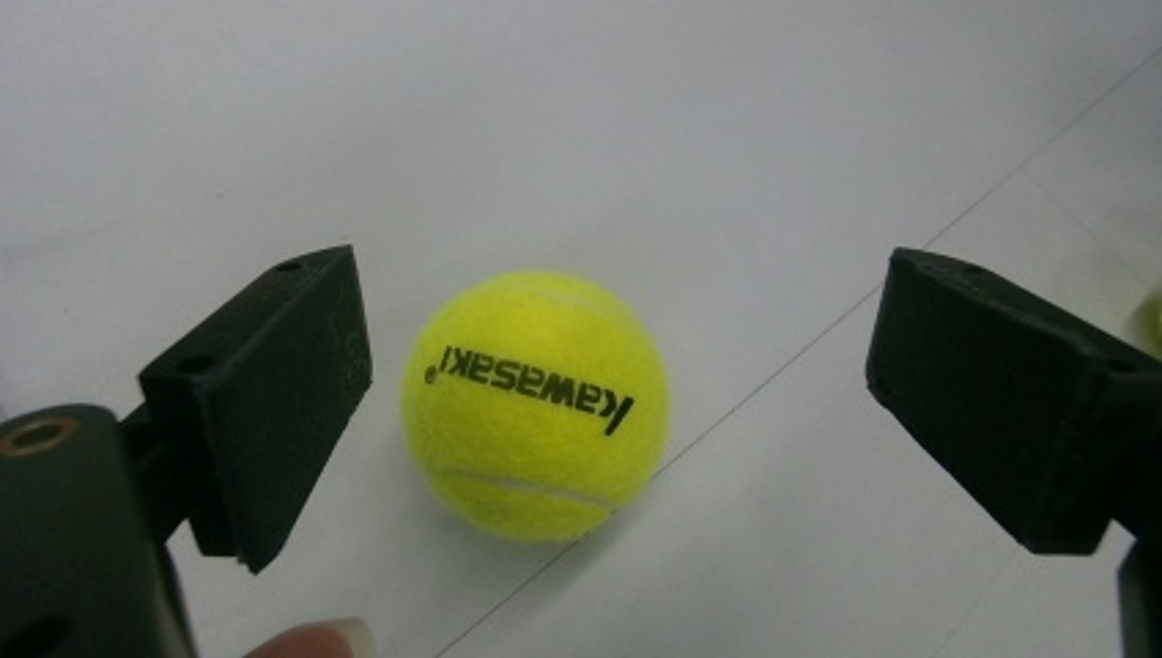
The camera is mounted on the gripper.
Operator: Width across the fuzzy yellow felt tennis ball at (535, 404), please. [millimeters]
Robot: Approximately 61 mm
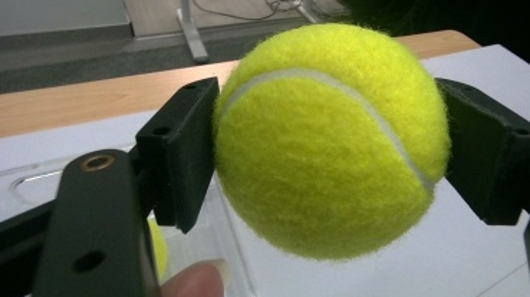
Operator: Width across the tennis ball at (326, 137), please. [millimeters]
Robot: Approximately 69 mm
